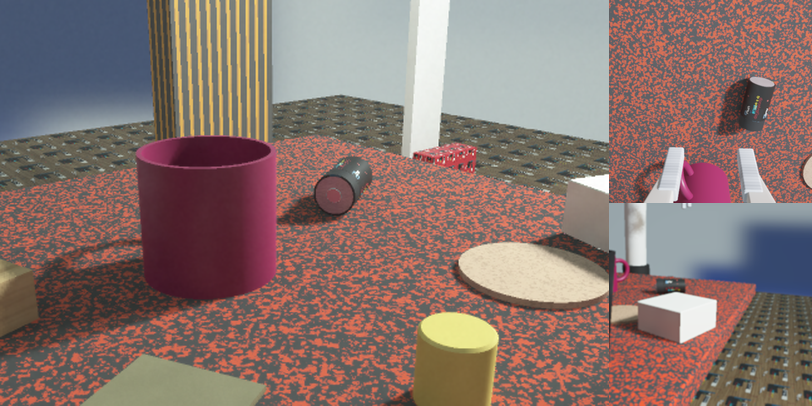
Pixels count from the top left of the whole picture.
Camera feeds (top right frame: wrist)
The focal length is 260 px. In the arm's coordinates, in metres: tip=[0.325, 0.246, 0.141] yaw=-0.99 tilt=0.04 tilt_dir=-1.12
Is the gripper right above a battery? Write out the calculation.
Battery: at (756, 103)
Where the gripper would land: (704, 58)
Gap right in the image ≈ 0.059 m
Gap up in the image ≈ -0.046 m
Image right, in the arm's axes = (cos(yaw), sin(yaw)) = (cos(-0.99), sin(-0.99)) = (0.549, -0.836)
Image up, in the arm's axes = (-sin(yaw), cos(yaw)) = (0.836, 0.549)
Move = gap right * image right + gap up * image up = 0.059 * (0.549, -0.836) + (-0.046) * (0.836, 0.549) = (-0.006, -0.075) m
Target = tip + move = (0.325, 0.246) + (-0.006, -0.075) = (0.319, 0.171) m
Length of the move = sqrt((-0.006)^2 + (-0.075)^2) = 0.075 m
Lined up (within 0.02 m)? 0.075 >= 0.02, so no
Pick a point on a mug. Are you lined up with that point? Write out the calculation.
Mug: at (703, 184)
Where the gripper would land: (704, 58)
Gap right in the image ≈ -0.004 m
Gap up in the image ≈ -0.159 m
Image right, in the arm's axes = (cos(yaw), sin(yaw)) = (cos(-0.99), sin(-0.99)) = (0.549, -0.836)
Image up, in the arm's axes = (-sin(yaw), cos(yaw)) = (0.836, 0.549)
Move = gap right * image right + gap up * image up = -0.004 * (0.549, -0.836) + (-0.159) * (0.836, 0.549) = (-0.135, -0.084) m
Target = tip + move = (0.325, 0.246) + (-0.135, -0.084) = (0.190, 0.162) m
Length of the move = sqrt((-0.135)^2 + (-0.084)^2) = 0.159 m
Lined up (within 0.02 m)? 0.159 >= 0.02, so no
